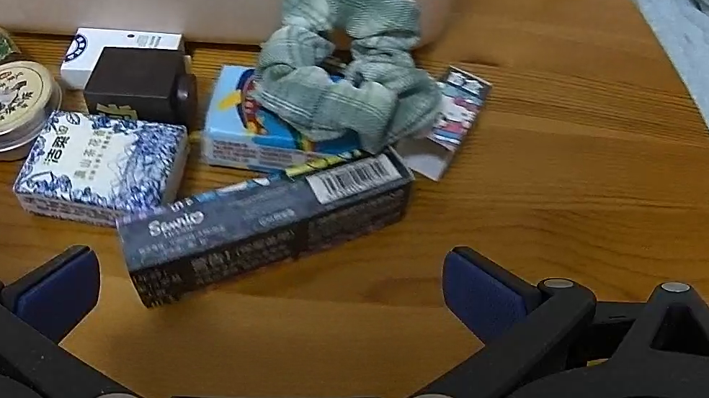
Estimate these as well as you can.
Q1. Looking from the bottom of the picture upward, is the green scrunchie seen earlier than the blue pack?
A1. no

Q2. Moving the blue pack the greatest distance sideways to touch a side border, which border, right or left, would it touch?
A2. right

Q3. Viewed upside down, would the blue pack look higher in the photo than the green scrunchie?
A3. yes

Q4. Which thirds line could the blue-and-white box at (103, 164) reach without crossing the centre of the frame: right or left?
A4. left

